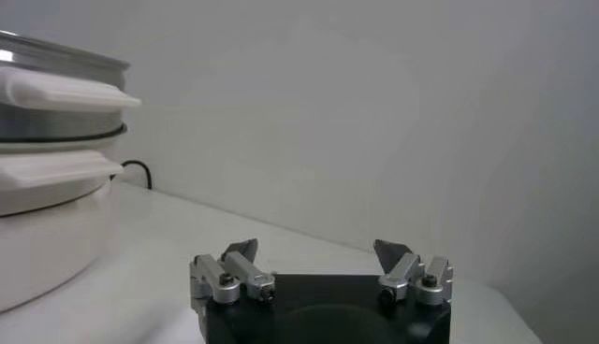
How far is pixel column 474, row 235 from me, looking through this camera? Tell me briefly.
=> About 19.0 inches from the camera.
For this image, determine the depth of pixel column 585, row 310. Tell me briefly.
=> I'd estimate 18.6 inches.
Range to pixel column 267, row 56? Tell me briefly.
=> I'd say 19.9 inches.
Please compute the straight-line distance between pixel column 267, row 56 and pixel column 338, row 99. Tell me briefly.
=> About 5.5 inches.
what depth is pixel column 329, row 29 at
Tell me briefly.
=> The depth is 18.8 inches.
